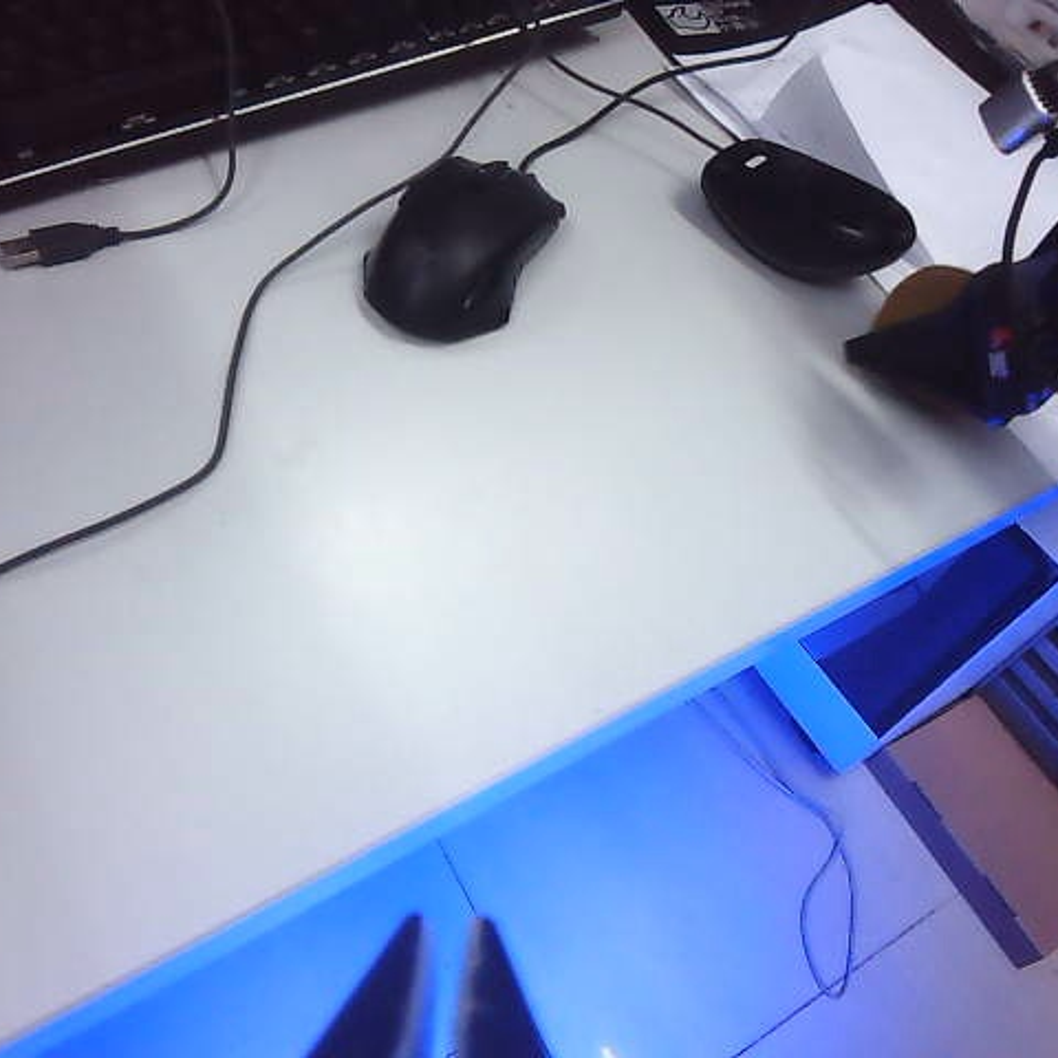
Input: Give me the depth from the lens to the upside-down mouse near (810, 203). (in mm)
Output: Its depth is about 481 mm.
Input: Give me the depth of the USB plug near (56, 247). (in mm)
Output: Its depth is about 399 mm.
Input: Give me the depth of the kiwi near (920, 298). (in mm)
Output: Its depth is about 443 mm.
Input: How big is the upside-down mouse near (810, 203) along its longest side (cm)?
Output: Best guess, 10.3 cm.
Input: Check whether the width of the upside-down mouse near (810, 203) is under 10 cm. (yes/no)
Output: Yes.
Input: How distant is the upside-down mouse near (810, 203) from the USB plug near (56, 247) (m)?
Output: Straight line: 0.334 m.
